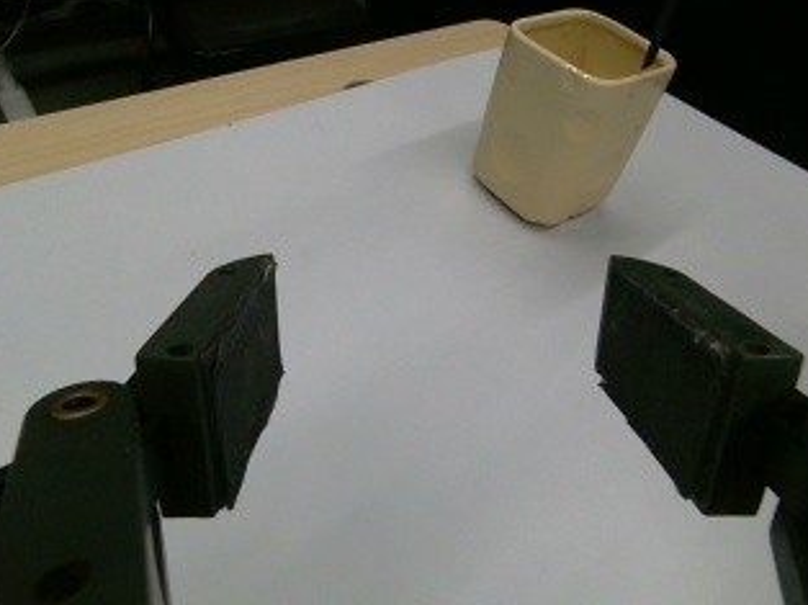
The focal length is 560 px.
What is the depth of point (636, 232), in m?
0.39
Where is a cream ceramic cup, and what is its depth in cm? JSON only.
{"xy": [575, 93], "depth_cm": 30.4}
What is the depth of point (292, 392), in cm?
27.1
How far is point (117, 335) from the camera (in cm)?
27.9
